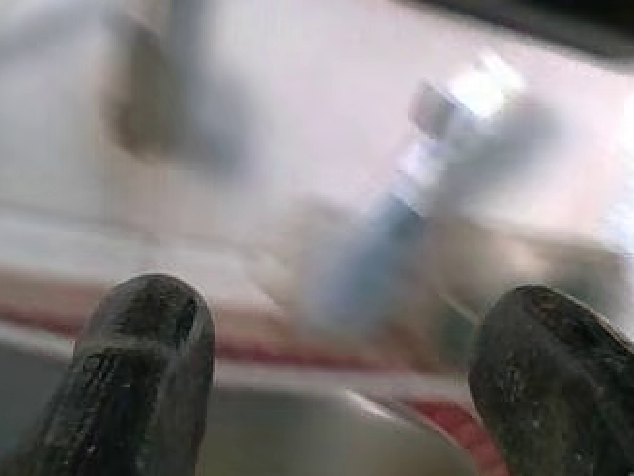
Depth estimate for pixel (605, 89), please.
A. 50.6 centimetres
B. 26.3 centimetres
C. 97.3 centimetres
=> A.
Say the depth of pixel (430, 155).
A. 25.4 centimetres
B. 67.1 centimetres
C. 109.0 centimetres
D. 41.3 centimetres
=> D.
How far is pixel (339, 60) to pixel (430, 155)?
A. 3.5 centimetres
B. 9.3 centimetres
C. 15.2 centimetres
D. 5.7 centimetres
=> B.
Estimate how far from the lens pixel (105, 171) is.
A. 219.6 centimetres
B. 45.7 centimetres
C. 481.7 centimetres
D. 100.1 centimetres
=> B.
